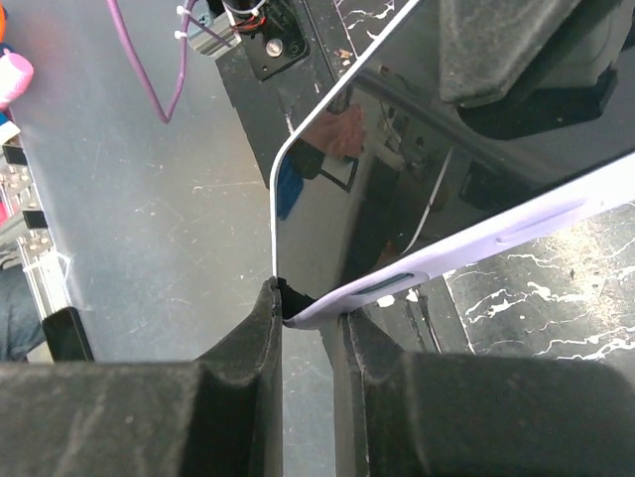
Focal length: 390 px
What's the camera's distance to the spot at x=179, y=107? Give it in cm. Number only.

49.3

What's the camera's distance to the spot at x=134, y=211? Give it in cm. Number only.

53.4

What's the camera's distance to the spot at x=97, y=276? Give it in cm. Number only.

57.1

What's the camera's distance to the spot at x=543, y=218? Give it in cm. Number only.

7.6

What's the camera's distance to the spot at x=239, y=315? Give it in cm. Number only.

48.1

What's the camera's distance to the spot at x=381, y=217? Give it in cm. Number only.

10.3

